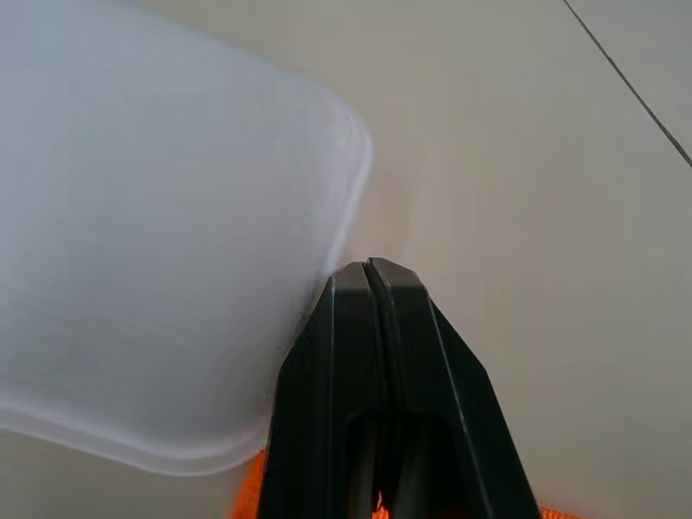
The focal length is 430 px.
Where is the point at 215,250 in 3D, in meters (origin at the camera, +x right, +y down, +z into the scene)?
(-0.025, -0.002, 0.084)

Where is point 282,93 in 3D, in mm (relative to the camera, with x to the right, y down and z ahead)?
(-14, -39, 100)

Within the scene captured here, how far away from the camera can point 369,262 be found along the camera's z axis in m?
0.08

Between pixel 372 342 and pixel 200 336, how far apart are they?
3.4 cm

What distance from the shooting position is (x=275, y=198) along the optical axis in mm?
91

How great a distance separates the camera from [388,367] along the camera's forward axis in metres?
0.06

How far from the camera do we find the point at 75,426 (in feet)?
0.24

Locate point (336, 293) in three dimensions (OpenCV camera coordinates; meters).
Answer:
(-0.001, 0.006, 0.071)

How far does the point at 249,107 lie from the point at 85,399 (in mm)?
68

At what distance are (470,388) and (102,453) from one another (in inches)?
2.43

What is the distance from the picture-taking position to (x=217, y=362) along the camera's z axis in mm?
79

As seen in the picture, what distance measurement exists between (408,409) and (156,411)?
4.5cm

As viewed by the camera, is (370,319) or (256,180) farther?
(256,180)

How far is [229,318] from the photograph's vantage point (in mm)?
82

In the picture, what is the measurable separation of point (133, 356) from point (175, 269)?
17 millimetres

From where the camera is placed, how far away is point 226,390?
78 mm

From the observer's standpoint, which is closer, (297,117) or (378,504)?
(378,504)

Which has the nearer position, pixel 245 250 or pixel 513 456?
pixel 513 456

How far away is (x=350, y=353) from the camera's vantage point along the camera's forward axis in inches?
2.42

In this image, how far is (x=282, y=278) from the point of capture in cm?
8.6
